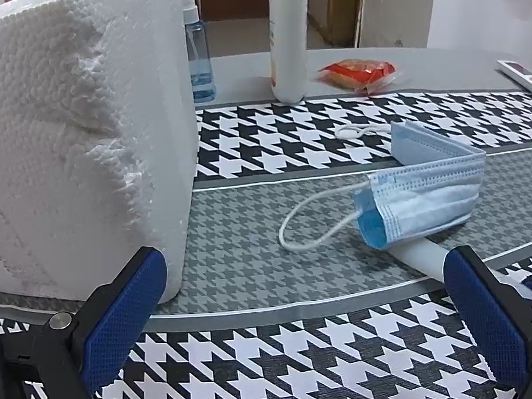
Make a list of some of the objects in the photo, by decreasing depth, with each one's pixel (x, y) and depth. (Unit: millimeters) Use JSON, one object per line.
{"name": "red plastic bag", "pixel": [368, 77], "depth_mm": 364}
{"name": "blue face mask", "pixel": [436, 189], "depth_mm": 197}
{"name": "white tube", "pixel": [425, 256], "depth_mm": 185}

